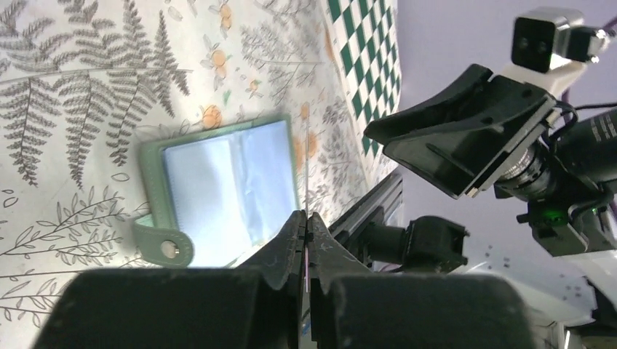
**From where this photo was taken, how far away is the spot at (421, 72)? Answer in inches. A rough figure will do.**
28 in

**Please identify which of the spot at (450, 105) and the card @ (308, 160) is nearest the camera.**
the spot at (450, 105)

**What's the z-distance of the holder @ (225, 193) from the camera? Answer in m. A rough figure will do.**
0.23 m

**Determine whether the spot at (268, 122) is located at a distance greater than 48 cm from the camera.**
no

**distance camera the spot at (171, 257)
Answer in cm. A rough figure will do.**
16 cm

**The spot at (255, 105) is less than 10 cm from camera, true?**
no

